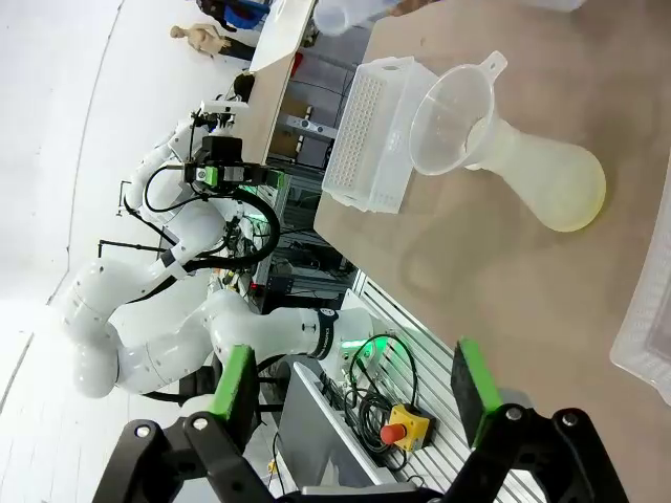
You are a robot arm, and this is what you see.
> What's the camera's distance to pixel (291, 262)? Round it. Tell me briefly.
2.4 meters, roughly.
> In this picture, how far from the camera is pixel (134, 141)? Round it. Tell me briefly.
Estimated at 3.1 meters.
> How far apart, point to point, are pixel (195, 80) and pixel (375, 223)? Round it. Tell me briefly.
About 3.3 meters.
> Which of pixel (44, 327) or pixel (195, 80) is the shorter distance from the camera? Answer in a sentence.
Pixel (44, 327) is nearer the lens.
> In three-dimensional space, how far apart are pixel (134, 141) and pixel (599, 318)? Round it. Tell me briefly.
Best guess: 3.7 meters.
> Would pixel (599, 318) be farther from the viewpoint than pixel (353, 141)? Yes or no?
no
